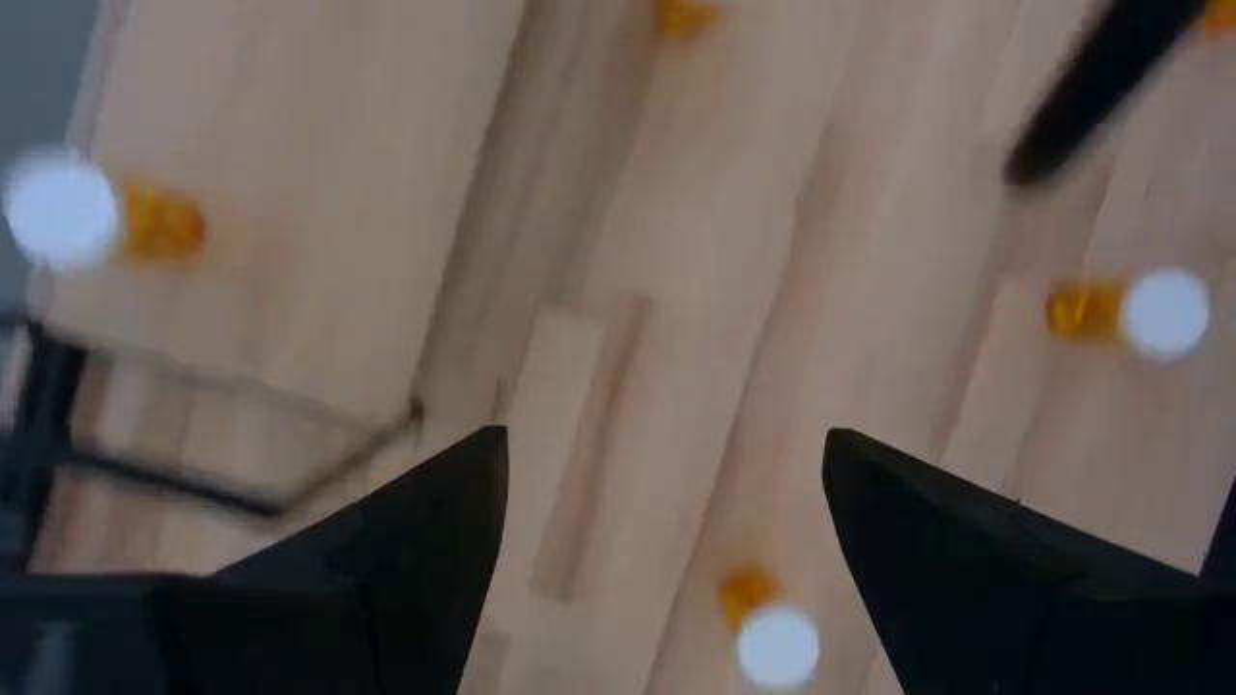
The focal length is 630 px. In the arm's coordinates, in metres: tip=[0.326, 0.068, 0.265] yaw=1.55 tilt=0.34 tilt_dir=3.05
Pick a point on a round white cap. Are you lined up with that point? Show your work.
Round white cap: pixel (62, 203)
Going straight down, the gripper lands at: (629, 380)
Gap right in the picture: about -0.241 m
Gap up in the picture: about 0.081 m
Picture right, in the arm's axes = (cos(yaw), sin(yaw)) = (cos(1.55), sin(1.55)) = (0.021, 1.000)
Picture up, in the arm's axes = (-sin(yaw), cos(yaw)) = (-1.000, 0.021)
Move = gap right * picture right + gap up * picture up = -0.241 * (0.021, 1.000) + 0.081 * (-1.000, 0.021) = (-0.086, -0.239) m
Goal = tip + move = (0.326, 0.068) + (-0.086, -0.239) = (0.240, -0.171) m
Length of the move = sqrt((-0.086)^2 + (-0.239)^2) = 0.254 m
Lined up (within 0.02 m)? 0.254 >= 0.02, so no
